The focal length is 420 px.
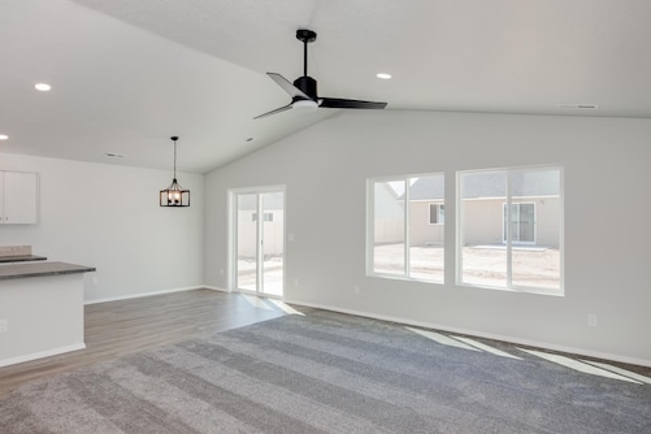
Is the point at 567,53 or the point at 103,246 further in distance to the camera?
the point at 103,246

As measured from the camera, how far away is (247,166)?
799cm

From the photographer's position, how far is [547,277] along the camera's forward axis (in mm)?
5094

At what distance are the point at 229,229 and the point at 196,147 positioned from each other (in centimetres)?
206

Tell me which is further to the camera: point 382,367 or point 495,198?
point 495,198

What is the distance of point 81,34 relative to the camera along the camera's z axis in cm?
326

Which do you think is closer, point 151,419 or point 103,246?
point 151,419

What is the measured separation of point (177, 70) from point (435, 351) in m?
4.12

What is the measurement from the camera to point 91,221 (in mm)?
6982

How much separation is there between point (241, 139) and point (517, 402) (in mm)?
5322

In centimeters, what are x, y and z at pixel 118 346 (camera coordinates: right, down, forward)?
(-241, 150, 470)

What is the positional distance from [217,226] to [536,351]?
6.03m

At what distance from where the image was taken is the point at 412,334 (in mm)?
5459

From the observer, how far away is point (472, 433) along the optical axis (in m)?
2.99

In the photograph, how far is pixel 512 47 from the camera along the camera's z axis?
2775 millimetres

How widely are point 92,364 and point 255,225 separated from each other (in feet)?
14.2

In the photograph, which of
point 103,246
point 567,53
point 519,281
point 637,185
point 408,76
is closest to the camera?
point 567,53

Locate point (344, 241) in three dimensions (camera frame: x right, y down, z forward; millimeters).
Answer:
(293, 380, 6681)

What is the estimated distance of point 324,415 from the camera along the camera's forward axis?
125 inches

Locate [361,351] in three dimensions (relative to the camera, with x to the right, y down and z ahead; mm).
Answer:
(393, 1497, 4704)

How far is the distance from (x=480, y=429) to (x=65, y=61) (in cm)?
457

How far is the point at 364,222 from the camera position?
647 centimetres

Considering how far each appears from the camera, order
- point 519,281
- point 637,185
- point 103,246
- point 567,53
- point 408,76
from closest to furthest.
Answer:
point 567,53, point 408,76, point 637,185, point 519,281, point 103,246
